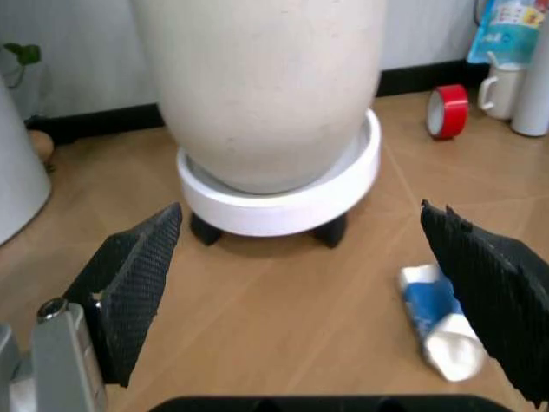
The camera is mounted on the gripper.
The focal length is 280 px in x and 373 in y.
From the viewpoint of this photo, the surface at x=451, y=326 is 31.8cm away.
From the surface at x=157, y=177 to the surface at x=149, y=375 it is 45.6cm.
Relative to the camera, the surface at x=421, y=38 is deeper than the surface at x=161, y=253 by 70.7cm.
